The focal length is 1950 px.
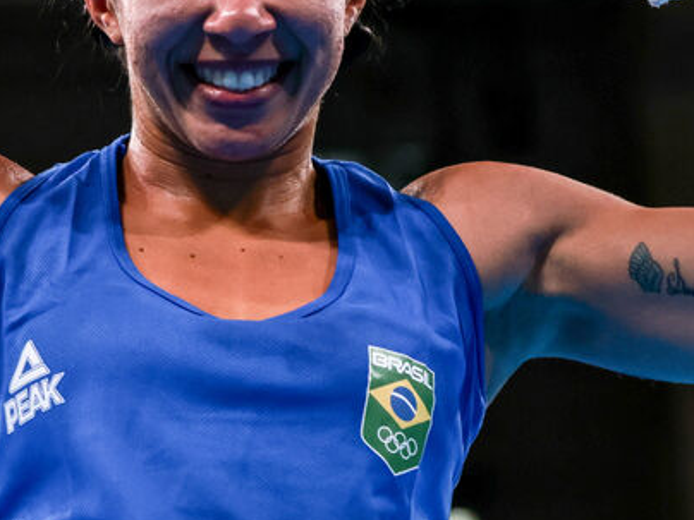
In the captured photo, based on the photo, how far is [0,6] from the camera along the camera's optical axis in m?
9.03

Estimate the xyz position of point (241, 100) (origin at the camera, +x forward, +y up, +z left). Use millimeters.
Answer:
(2002, 164, 109)

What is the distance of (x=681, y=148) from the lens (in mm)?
8481

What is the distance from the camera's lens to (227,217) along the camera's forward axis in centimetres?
210

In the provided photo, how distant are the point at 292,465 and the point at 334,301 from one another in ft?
0.68

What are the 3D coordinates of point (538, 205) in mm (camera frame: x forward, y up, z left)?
(2157, 60, -209)

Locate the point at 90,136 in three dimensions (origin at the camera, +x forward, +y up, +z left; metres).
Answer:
(8.99, 0.57, 1.19)

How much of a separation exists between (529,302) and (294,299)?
0.31 m

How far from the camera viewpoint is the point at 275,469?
177cm

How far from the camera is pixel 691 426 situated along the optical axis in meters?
8.41

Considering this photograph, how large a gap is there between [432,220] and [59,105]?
7061 millimetres

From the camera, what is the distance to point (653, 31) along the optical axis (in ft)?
28.1

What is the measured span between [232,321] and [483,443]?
7.17m

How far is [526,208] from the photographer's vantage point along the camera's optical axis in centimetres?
215

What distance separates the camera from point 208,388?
180 centimetres

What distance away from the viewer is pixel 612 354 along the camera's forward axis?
218cm
